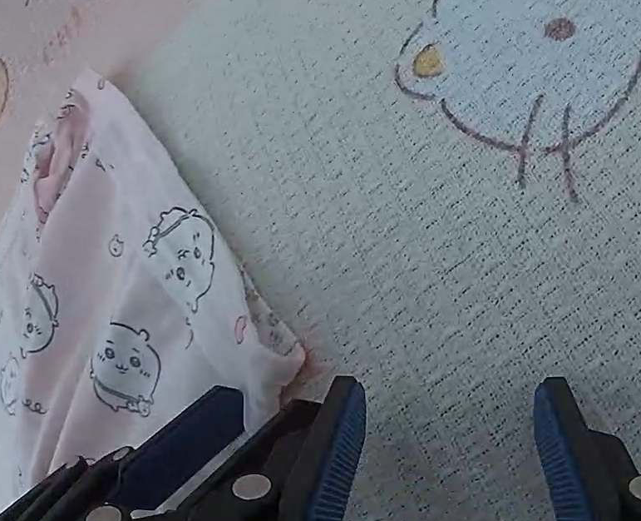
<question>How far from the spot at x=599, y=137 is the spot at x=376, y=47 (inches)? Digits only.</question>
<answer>3.5</answer>
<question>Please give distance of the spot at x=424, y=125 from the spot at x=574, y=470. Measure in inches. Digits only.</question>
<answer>4.6</answer>
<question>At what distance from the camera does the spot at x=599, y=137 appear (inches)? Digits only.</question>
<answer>5.1</answer>
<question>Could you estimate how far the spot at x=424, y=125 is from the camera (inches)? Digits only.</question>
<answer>6.3</answer>
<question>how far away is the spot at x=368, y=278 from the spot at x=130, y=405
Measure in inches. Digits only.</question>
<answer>4.4</answer>
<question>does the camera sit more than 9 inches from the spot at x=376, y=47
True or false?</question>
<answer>false</answer>
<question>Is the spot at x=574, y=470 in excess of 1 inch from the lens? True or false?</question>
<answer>true</answer>
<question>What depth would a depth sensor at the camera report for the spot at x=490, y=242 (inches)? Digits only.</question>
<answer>5.6</answer>
